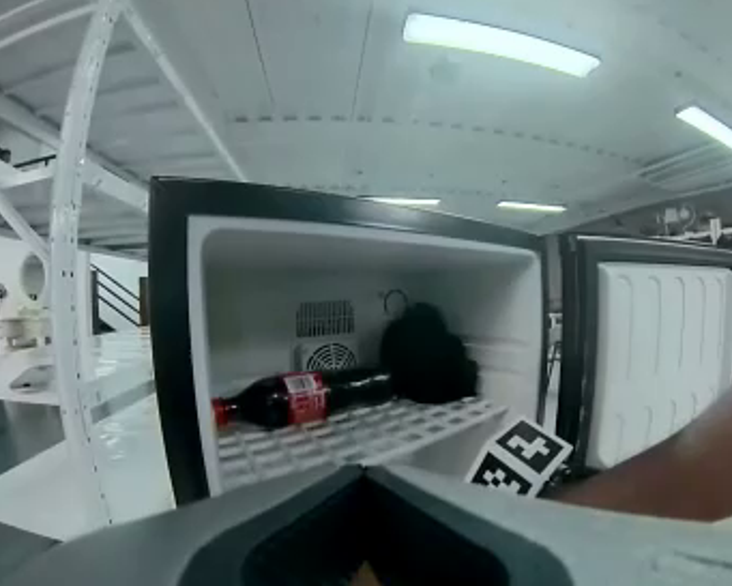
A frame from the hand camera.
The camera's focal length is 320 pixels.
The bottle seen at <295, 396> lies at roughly 13.2 inches from the camera.
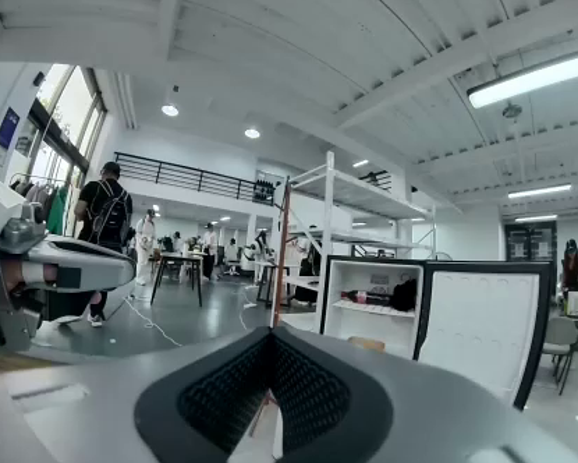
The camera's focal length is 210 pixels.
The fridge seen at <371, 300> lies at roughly 37.2 inches from the camera.
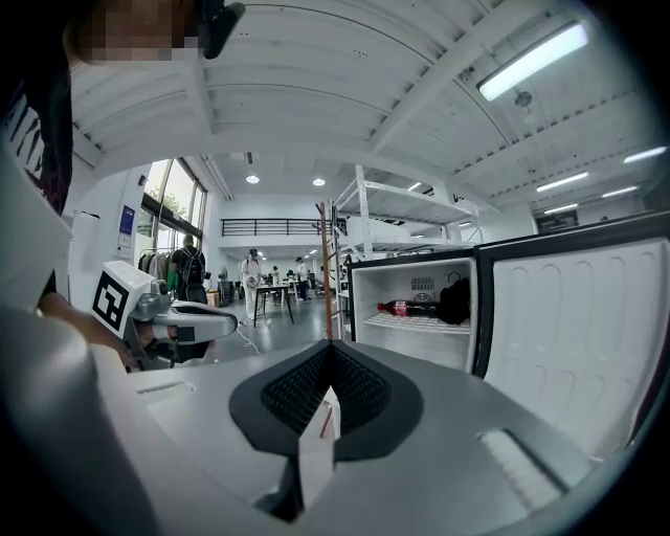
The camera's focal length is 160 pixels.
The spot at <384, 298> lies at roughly 26.7 inches from the camera.
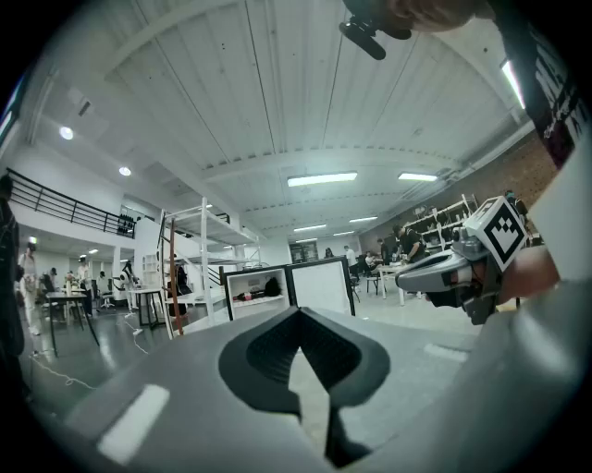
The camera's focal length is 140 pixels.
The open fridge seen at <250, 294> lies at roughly 36.8 inches from the camera.
